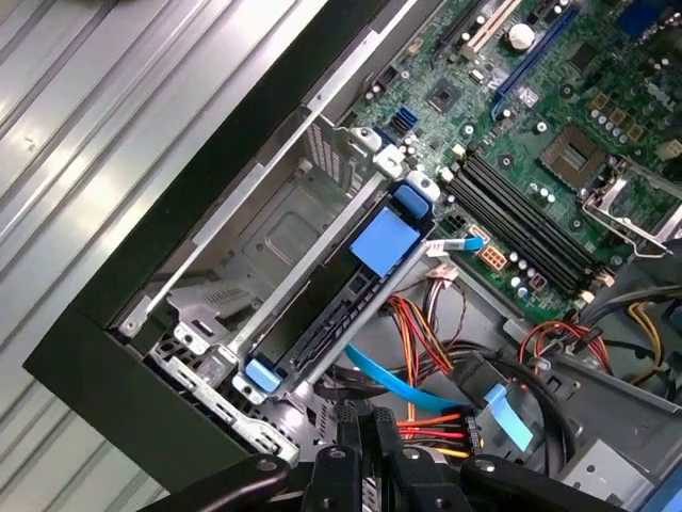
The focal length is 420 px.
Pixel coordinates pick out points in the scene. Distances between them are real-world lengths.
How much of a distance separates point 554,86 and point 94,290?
35.0cm

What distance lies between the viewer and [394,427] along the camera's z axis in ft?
0.432

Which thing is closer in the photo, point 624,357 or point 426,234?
point 426,234

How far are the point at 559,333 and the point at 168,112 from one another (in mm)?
366

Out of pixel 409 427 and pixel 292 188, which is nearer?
pixel 409 427

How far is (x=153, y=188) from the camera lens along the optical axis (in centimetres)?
35.1

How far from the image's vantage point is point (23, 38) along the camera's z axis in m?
0.347

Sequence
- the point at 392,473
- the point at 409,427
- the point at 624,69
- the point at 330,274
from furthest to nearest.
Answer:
the point at 624,69, the point at 330,274, the point at 409,427, the point at 392,473

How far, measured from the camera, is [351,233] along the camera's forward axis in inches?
7.77

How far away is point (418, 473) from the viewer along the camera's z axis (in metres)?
0.100

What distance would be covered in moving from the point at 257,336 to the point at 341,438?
86 mm

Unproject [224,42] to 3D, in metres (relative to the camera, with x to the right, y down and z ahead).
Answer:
(-0.098, -0.183, 0.349)

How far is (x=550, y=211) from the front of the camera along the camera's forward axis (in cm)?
33.3

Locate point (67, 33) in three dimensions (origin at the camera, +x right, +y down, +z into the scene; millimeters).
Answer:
(-228, -190, 348)

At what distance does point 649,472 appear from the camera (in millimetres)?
196

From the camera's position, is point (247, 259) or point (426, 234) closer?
point (426, 234)

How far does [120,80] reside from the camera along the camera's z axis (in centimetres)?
34.9

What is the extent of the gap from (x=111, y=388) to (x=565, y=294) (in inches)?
12.50

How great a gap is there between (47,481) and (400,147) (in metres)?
0.403

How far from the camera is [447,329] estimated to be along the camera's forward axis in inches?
13.60

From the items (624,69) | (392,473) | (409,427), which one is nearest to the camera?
(392,473)

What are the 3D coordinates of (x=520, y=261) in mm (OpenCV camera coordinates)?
(138, 0, 323)

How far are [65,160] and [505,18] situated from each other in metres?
0.374
